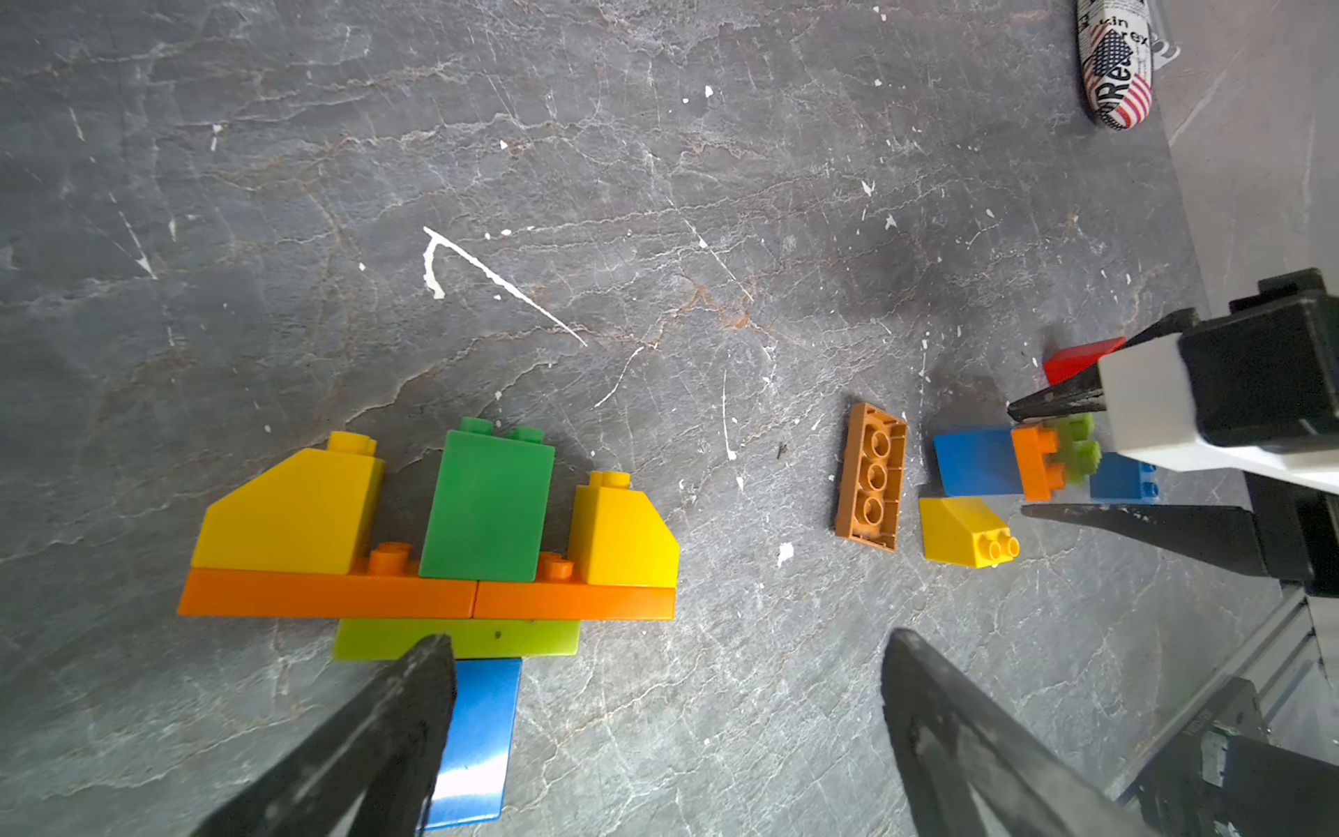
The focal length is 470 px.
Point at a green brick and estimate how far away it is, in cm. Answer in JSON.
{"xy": [490, 501], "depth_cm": 13.5}
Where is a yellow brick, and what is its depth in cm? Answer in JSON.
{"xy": [295, 521], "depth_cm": 11.5}
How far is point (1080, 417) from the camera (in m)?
0.225
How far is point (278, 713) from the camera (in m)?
0.133
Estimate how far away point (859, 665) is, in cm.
22.6
